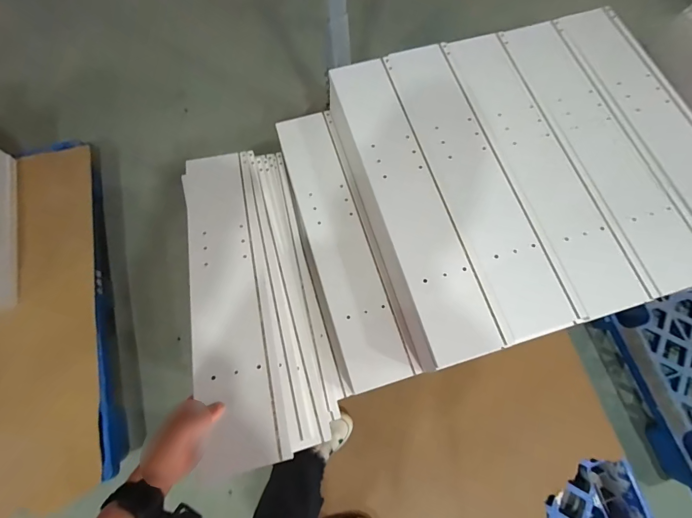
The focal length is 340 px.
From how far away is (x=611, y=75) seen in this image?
63.8 centimetres

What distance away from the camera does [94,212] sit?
45.86 inches

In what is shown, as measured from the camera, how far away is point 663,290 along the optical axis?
52.3 cm

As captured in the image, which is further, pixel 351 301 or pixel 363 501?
pixel 363 501

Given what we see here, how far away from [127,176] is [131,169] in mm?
28

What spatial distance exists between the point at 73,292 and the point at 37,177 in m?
0.413

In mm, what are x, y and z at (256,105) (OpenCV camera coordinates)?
(-408, -703, 1566)

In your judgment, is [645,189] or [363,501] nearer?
[645,189]

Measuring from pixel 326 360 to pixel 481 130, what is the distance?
509 mm

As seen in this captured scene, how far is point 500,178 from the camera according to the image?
0.573 metres

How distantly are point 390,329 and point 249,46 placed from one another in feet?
5.508

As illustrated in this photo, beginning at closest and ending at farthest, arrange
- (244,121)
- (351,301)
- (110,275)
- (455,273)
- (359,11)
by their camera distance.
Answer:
(455,273) → (351,301) → (110,275) → (244,121) → (359,11)

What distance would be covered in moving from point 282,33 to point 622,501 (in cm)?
222.3

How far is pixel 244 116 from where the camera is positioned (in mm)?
1522

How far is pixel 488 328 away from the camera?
50.0 centimetres

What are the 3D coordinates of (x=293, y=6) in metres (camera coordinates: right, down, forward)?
(-0.242, -1.154, 1.566)

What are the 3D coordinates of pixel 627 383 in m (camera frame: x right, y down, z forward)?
(0.942, 0.418, 1.148)

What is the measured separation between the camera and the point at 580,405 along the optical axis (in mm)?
1007

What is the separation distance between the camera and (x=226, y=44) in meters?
1.664

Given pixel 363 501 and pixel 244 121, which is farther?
pixel 244 121

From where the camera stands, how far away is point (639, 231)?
54.7 cm

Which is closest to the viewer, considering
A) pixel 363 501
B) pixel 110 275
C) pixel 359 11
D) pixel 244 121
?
pixel 363 501

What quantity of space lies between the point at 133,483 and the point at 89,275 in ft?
3.171
